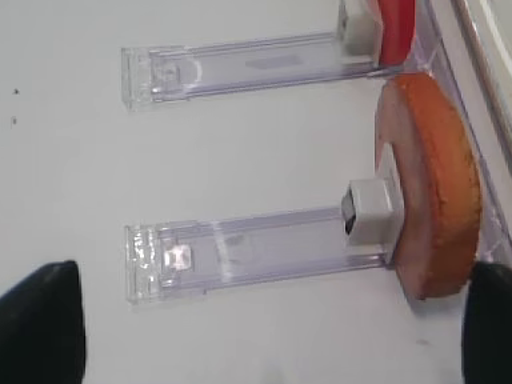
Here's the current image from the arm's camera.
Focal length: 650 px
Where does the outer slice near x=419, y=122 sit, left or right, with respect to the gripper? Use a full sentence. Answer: To line up with the outer slice near x=419, y=122, the gripper must shift right.
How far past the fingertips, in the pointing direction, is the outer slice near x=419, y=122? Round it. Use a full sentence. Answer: The fingertips would draw even with the outer slice near x=419, y=122 after a forward move of 13 centimeters.
